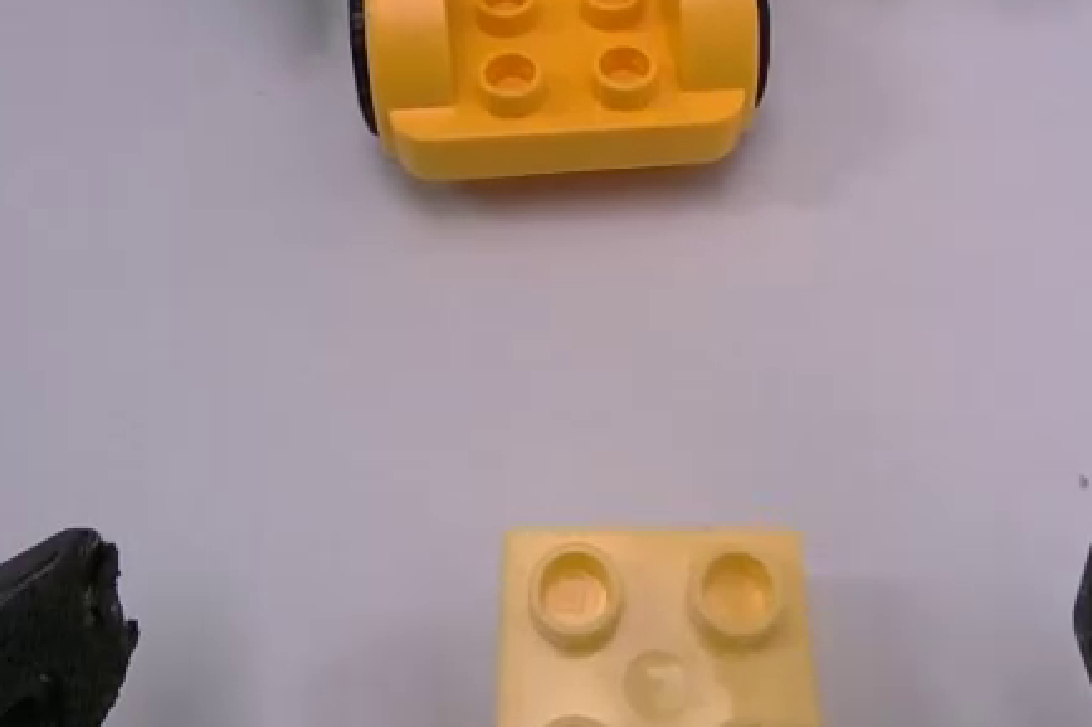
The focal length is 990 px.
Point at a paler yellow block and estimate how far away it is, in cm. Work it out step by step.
Pixel: (655, 667)
Endpoints: (499, 671), (813, 671)
Span in pixels = 813 - 499 = 314 px
Actual span ~ 3.1 cm
Distance from the camera = focal length * actual span / span in pixels = 990 * 3.1 / 314 = 9.8 cm
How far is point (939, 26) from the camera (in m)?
0.18
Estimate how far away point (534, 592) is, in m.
0.10
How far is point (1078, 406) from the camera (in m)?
0.14
